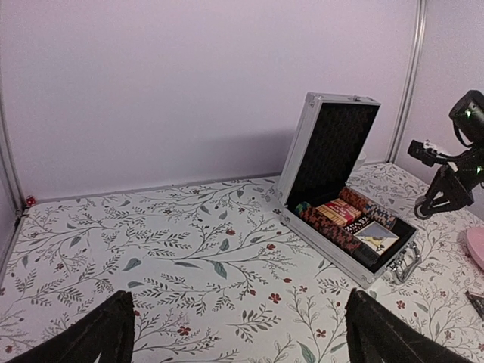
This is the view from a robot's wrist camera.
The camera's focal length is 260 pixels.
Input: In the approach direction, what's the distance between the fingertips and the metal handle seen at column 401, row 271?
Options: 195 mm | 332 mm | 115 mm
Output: 195 mm
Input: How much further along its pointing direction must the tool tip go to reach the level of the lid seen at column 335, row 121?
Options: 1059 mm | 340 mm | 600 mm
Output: 340 mm
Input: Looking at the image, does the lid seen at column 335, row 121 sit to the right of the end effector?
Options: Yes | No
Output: Yes
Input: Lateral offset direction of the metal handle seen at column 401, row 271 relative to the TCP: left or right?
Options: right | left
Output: right
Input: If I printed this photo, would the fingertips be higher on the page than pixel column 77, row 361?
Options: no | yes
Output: yes
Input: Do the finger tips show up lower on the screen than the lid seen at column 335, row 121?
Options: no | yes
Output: yes
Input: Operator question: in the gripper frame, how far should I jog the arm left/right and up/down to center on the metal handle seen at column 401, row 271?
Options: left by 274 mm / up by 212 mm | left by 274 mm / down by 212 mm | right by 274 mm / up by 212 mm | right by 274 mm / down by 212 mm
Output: right by 274 mm / down by 212 mm
